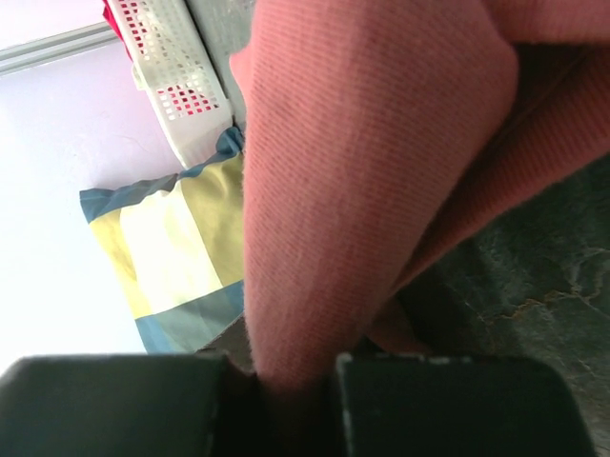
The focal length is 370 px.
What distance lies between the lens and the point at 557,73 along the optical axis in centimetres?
6.2

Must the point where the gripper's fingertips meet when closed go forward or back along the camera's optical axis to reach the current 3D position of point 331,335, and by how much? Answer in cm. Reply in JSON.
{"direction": "back", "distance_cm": 8.2}

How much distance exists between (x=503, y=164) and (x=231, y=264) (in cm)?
53.6

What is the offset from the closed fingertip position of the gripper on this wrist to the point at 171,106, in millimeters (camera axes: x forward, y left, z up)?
(388, 190, 200)

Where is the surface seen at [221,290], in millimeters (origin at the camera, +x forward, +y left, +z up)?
(579, 127, -96)

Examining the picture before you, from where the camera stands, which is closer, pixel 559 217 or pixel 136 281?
pixel 559 217

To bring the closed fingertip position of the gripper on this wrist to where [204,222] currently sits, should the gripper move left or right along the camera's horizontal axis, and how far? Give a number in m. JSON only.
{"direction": "left", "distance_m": 0.152}

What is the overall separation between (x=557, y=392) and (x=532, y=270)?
90 millimetres

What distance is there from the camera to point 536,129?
0.07 metres

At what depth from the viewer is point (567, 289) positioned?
0.328 feet

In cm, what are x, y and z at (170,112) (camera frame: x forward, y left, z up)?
(53.5, 19.3, 16.9)

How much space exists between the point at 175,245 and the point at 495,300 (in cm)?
52.9

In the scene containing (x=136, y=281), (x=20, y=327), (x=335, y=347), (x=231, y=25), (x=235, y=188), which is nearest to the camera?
(x=335, y=347)

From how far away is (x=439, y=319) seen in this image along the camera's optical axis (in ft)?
0.60

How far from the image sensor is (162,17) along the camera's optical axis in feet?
1.82

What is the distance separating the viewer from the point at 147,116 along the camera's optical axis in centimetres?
78.3

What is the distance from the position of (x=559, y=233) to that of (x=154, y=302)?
612 mm

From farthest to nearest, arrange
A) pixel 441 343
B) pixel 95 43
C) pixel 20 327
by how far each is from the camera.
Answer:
pixel 95 43 > pixel 20 327 > pixel 441 343

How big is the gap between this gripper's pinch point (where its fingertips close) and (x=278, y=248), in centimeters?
8.5

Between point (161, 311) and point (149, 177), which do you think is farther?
point (149, 177)

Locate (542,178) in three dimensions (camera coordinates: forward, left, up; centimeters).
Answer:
(6.6, -4.3, 0.9)

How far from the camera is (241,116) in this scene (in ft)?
1.79

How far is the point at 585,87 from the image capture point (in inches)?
2.37

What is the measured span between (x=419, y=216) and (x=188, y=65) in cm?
58.7

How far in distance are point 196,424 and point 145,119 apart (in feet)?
2.81

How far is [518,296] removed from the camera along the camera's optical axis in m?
0.12

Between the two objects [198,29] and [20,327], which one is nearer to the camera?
[198,29]
